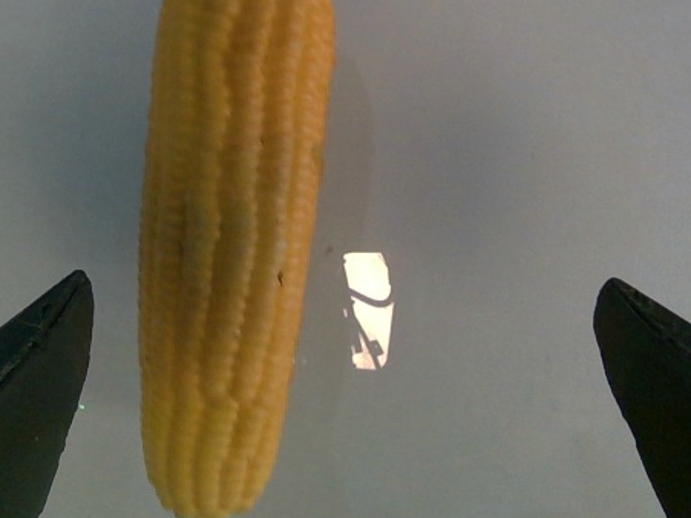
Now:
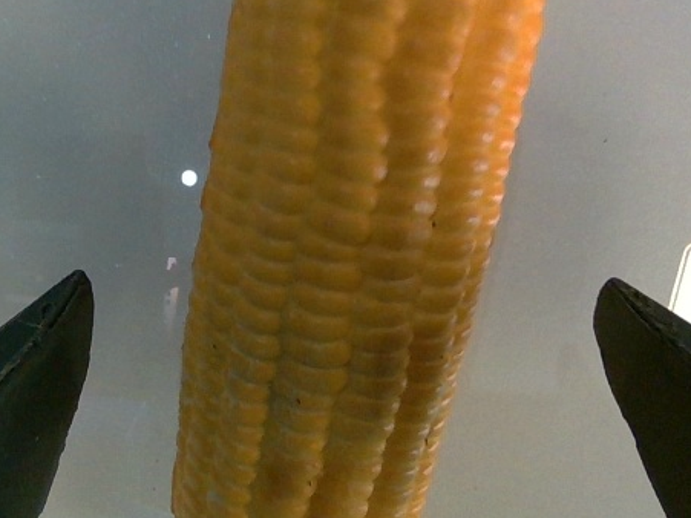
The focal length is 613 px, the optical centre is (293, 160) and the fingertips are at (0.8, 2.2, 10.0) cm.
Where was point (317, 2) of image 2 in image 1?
[189, 25]
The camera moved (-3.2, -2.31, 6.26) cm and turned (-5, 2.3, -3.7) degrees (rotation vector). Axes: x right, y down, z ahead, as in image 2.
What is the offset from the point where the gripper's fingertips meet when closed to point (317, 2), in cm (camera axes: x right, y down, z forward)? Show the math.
Same point in image 1: (189, 25)
Lens distortion: small
Without the rotation = (189, 25) rotated by (5, -2.3, 3.7) degrees = (172, -41)
Parallax in x = 172 − 317 = -145 px
Pixels from centre = 172 − 293 = -121 px
Depth = (focal length × move right − pixels from centre × move ahead) / parallax = (613 × (-3.2) − (-121) × 6.26) / (-145) = (-1961.6 − (-757.46)) / (-145) = -1204.14 / (-145) = 8.3 cm
Right of the camera = (x − centre x) × depth / focal length = (317 − 293) × 8.3 / 613 = 0.3 cm
Down from the camera = (y − centre y) × depth / focal length = (2 − 160) × 8.3 / 613 = -2.1 cm
From the fingertips = (right, down, depth) − fingertips = (0.3, -2.1, 8.3) − (0.8, 2.2, 10.0) = (-0.5, -4.3, -1.7) cm
Between the fingers? no
